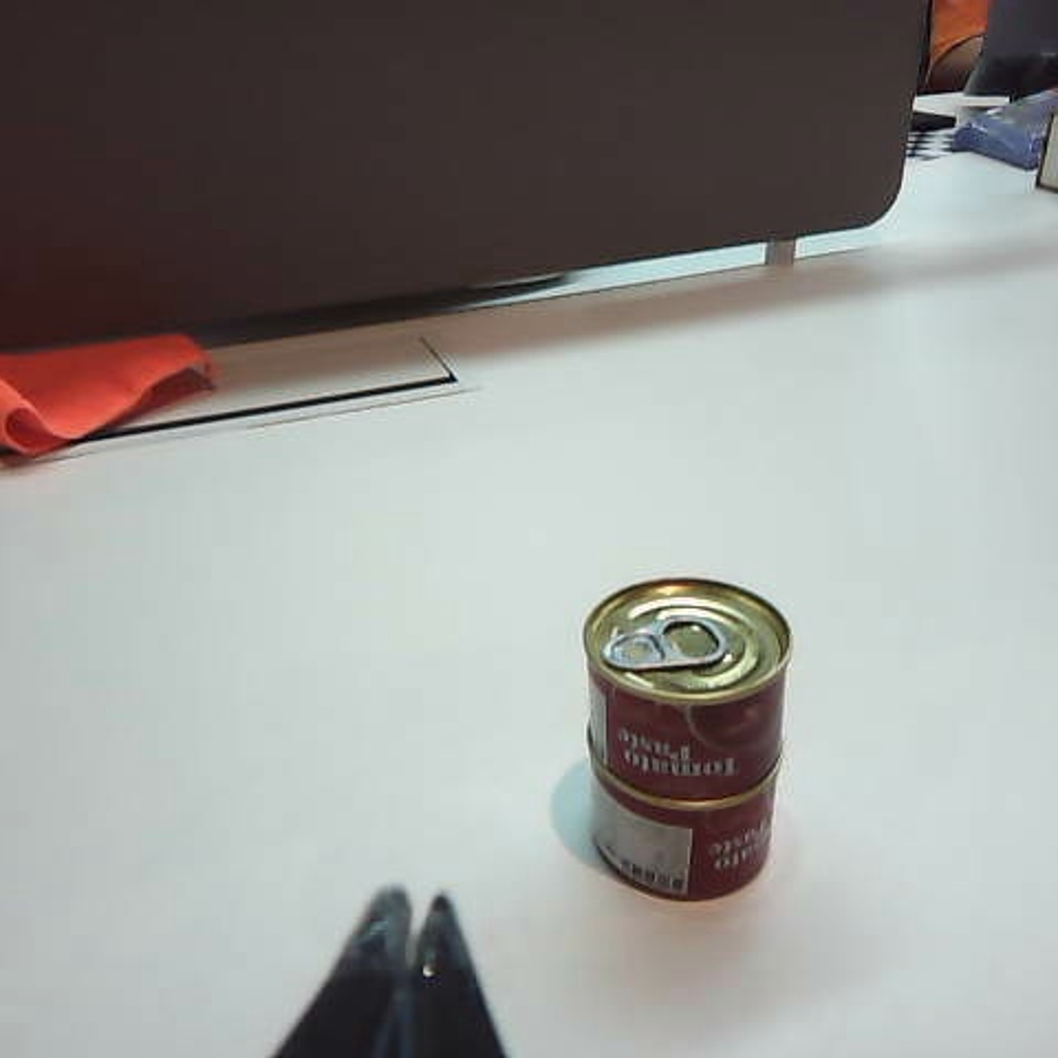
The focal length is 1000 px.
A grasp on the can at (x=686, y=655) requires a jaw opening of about 48 mm.
